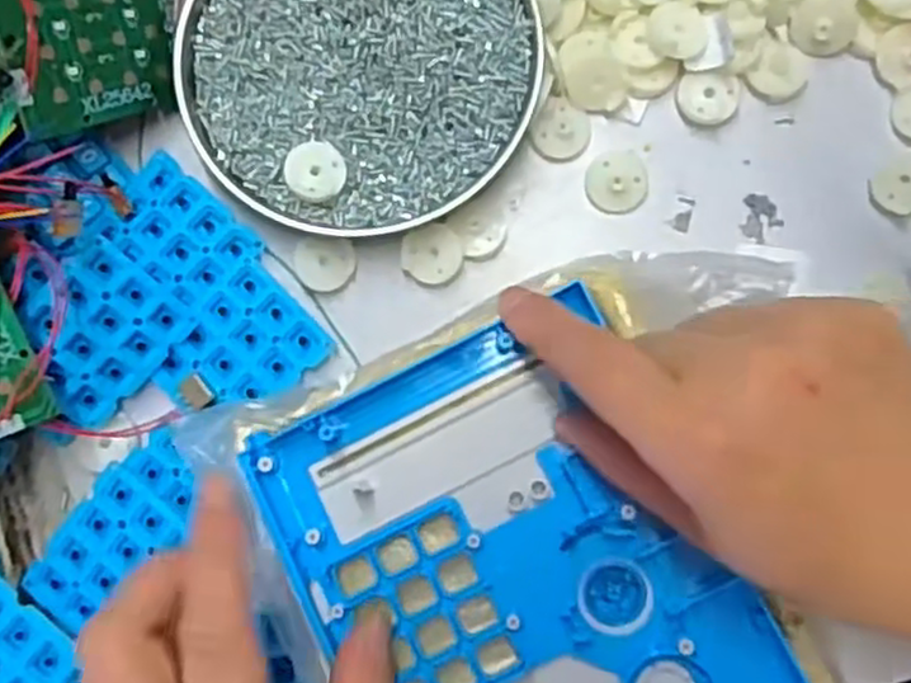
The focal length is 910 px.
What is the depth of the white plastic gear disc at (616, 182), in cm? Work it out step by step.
Edge pixels: (584, 182), (648, 182)
Actual size ≈ 2.5 cm
Apparent size = 648 − 584 = 64 px
Depth = focal length × actual size / apparent size = 910 × 2.5 / 64 = 35.5 cm
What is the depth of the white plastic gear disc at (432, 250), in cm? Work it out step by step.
Edge pixels: (400, 254), (464, 254)
Actual size ≈ 2.5 cm
Apparent size = 464 − 400 = 64 px
Depth = focal length × actual size / apparent size = 910 × 2.5 / 64 = 35.5 cm
